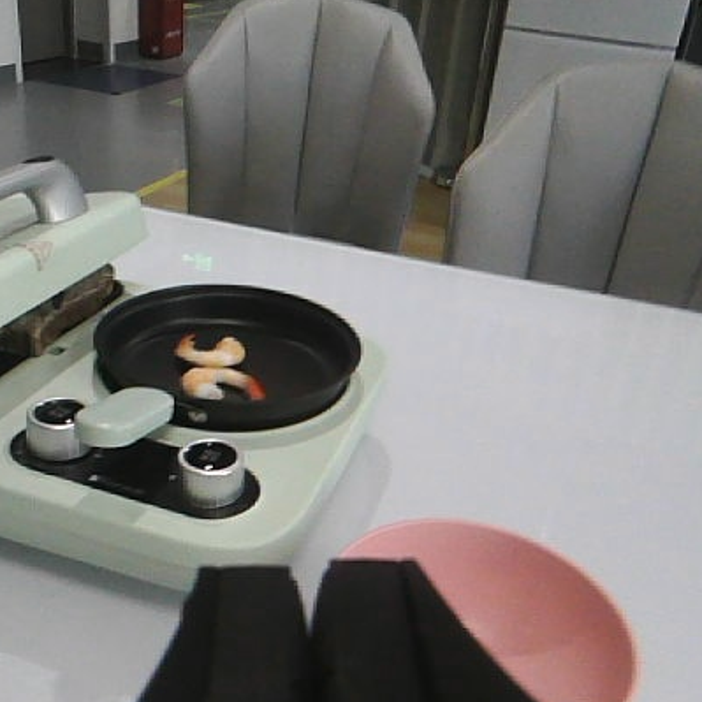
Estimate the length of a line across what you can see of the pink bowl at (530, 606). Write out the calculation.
Physical size ≈ 11.8 cm
Edges: (405, 521), (630, 691)
Apparent size = √((630 - 405)² + (691 - 521)²) = 282 px
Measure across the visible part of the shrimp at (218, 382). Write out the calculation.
Physical size ≈ 4.7 cm
Edges: (181, 382), (261, 384)
Apparent size = √((261 - 181)² + (384 - 382)²) = 80 px
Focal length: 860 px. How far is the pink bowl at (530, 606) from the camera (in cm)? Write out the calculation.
Depth = focal length · physical size / apparent size = 860 · 11.8 / 282 = 36.0 cm
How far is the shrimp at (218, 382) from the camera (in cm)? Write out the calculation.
Depth = focal length · physical size / apparent size = 860 · 4.7 / 80 = 50.5 cm
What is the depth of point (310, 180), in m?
1.82
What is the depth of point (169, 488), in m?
0.42
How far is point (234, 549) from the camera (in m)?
0.39
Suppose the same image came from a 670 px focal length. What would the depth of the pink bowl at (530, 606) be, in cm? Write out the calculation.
Depth = focal length · physical size / apparent size = 670 · 11.8 / 282 = 28.0 cm
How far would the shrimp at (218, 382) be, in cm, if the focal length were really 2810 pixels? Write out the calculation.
Depth = focal length · physical size / apparent size = 2810 · 4.7 / 80 = 165.1 cm
